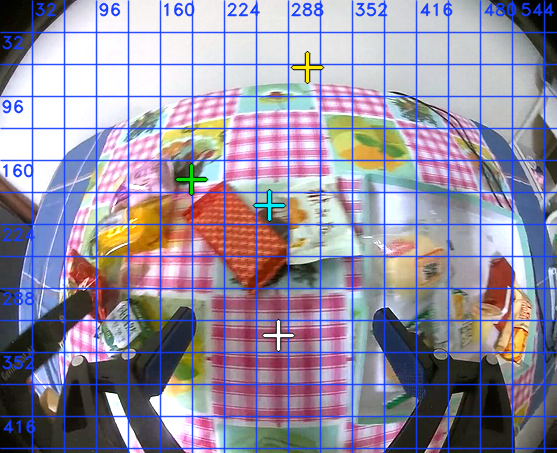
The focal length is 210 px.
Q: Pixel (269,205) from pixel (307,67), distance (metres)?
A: 0.264
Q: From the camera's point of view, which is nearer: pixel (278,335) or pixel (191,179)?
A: pixel (278,335)
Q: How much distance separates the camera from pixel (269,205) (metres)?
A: 0.218
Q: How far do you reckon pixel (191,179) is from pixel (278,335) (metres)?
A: 0.198
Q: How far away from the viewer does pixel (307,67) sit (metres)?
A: 0.264
